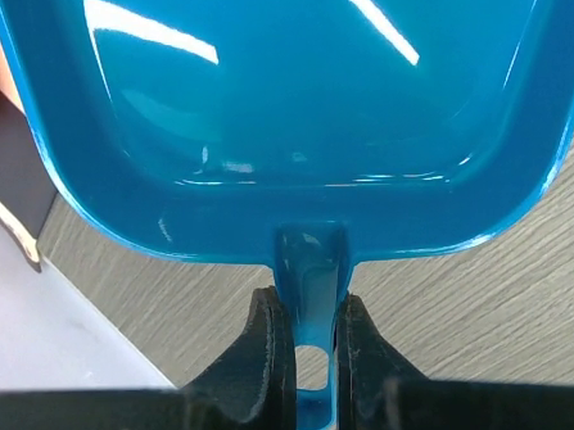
**Question:** Is the point at (444,91) or is the point at (539,265) the farther one from the camera? Format: JSON
**Answer:** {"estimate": "point at (539,265)"}

**Question:** Is the point at (249,353) or is the point at (394,76) the farther one from the camera? Format: JSON
**Answer:** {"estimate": "point at (394,76)"}

**Question:** Is the point at (559,135) or is the point at (397,208) the farther one from the camera? Format: JSON
**Answer:** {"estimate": "point at (397,208)"}

**Question:** Quick one: depth of the point at (364,7)? (in centimeters) Format: JSON
**Answer:** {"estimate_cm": 11.3}

**Question:** Work out how far the point at (539,265) is from the point at (444,91). (in centimeters) Format: JSON
**Answer:** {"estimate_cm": 15.0}

**Question:** Distance, the point at (364,7) to the point at (394,76)? (in centimeters) Format: JSON
**Answer:** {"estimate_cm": 1.7}

**Question:** If you measured straight from the point at (249,353) to the point at (397,208) with a ruler, what would you get? (in centimeters) Format: JSON
**Answer:** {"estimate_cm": 5.5}

